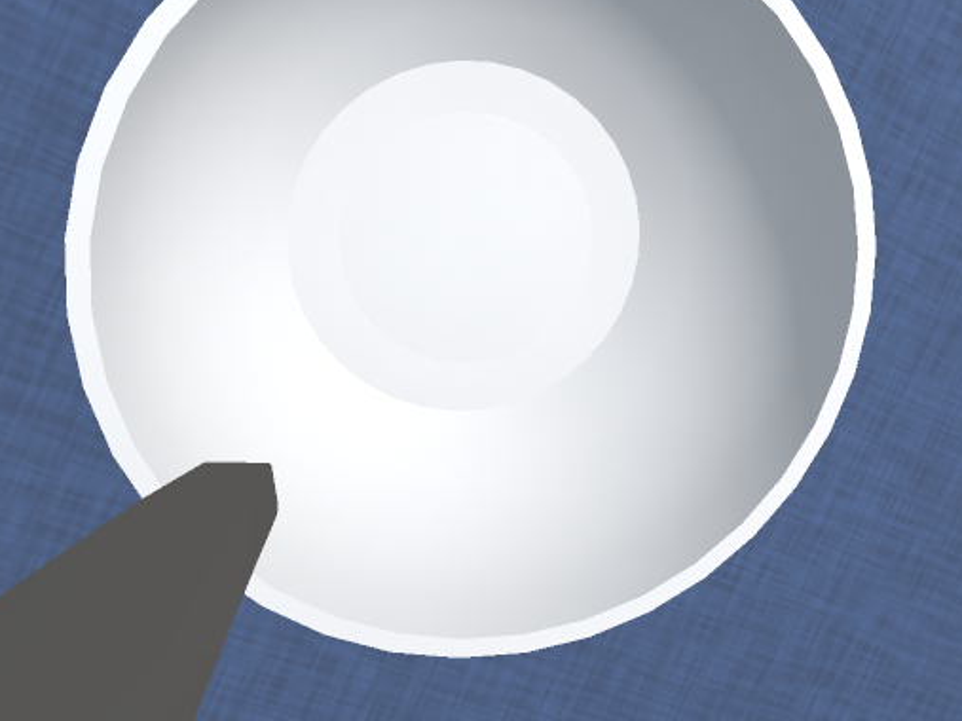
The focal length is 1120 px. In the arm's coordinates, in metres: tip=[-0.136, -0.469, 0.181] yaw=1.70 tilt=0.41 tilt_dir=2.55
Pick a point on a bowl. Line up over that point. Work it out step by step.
Bowl: pixel (475, 249)
Spot straight below the gripper: (504, 323)
Error right in the image ≈ -0.005 m
Error up in the image ≈ 0.014 m
Image right, in the arm's axes = (cos(yaw), sin(yaw)) = (cos(1.70), sin(1.70)) = (-0.129, 0.992)
Image up, in the arm's axes = (-sin(yaw), cos(yaw)) = (-0.992, -0.129)
Move = error right × image right + error up × image up = -0.005 × (-0.129, 0.992) + 0.014 × (-0.992, -0.129) = (-0.013, -0.007) m
Target = tip + move = (-0.136, -0.469) + (-0.013, -0.007) = (-0.149, -0.476) m
Length of the move = √((-0.013)² + (-0.007)²) = 0.015 m
Already lined up (within 0.02 m)? 0.015 < 0.02, so yes
